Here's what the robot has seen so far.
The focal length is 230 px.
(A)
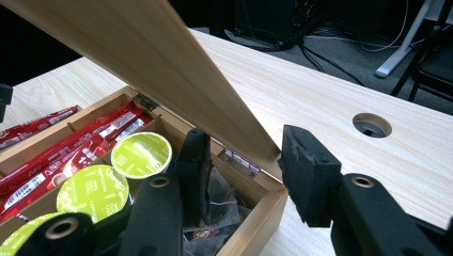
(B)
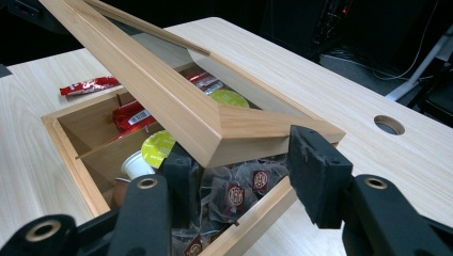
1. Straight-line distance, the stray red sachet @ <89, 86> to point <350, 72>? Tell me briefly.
Just about 193.0 cm.
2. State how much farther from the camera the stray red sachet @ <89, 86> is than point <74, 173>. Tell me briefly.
Approximately 18.8 cm.
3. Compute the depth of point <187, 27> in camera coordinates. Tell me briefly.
Around 63.2 cm.
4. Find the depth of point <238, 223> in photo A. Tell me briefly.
18.1 cm, roughly.
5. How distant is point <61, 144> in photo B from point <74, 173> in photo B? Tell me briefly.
Approximately 4.2 cm.
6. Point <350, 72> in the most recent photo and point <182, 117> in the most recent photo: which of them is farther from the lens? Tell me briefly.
Point <350, 72> in the most recent photo.
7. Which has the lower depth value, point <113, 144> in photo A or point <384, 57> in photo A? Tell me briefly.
The nearer one is point <113, 144> in photo A.
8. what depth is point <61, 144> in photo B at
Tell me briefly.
That's 22.3 cm.
